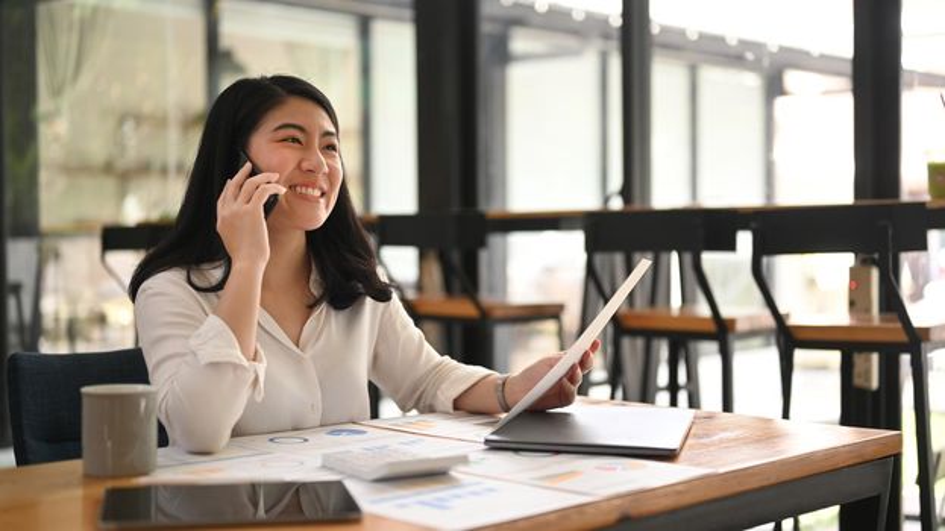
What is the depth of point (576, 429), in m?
1.64
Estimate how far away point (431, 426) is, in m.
1.82
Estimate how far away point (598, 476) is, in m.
1.42
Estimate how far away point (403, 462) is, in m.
1.39
